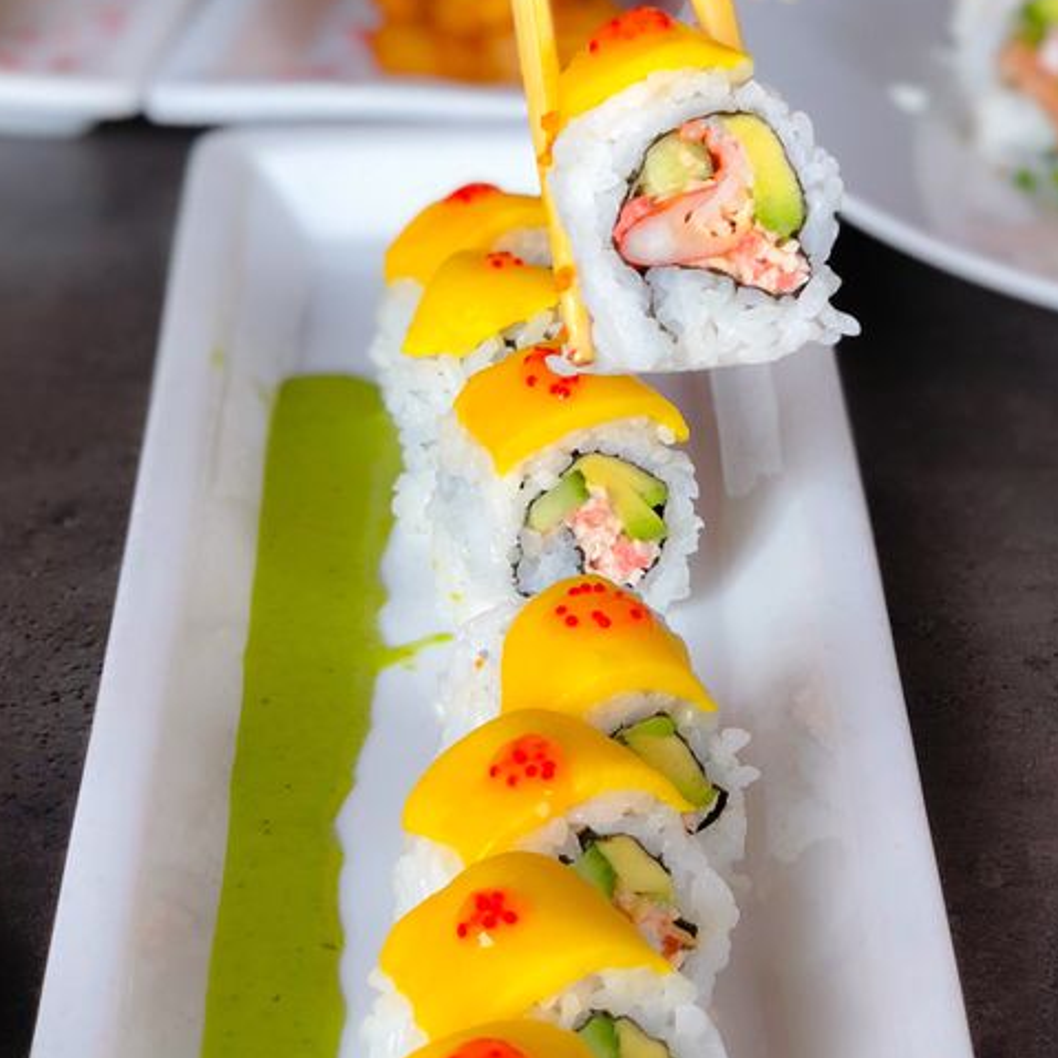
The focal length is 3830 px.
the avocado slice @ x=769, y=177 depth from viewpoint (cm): 48.8
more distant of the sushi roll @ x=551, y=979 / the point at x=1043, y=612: point at x=1043, y=612
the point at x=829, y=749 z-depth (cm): 48.9
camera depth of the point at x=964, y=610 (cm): 53.3
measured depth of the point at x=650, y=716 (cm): 47.3
